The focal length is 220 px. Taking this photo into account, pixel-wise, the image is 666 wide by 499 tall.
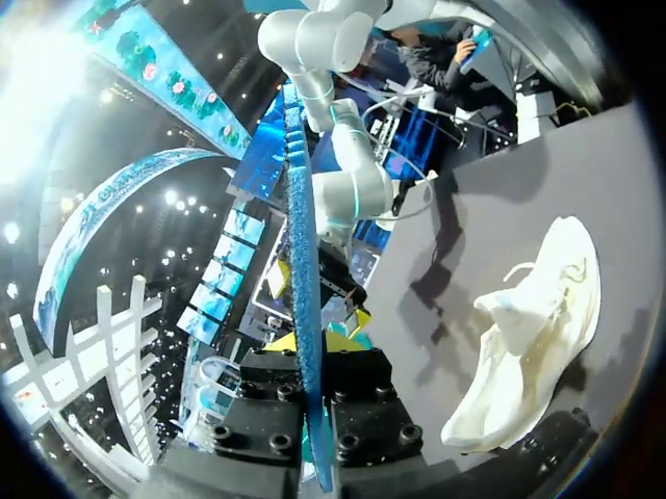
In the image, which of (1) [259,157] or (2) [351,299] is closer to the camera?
(2) [351,299]

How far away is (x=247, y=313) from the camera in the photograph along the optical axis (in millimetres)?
6038

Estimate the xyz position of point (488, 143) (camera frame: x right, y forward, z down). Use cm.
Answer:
(143.8, 139.0, -93.1)

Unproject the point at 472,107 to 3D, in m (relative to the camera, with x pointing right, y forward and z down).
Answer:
(1.024, 1.040, -0.988)

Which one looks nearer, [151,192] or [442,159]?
[442,159]

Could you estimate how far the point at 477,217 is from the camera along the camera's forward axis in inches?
15.77

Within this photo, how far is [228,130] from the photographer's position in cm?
441.5

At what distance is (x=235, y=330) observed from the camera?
19.467 ft

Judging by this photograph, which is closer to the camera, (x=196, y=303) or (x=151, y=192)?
(x=151, y=192)

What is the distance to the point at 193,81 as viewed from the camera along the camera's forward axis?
2761mm

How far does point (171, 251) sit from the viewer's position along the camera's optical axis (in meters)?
4.806

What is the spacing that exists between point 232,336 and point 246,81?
23.178ft

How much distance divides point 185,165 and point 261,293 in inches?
159.46

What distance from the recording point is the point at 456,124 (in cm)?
129.2

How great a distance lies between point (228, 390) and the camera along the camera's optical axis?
4.481 m

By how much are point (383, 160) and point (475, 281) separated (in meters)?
2.353

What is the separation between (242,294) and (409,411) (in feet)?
20.765
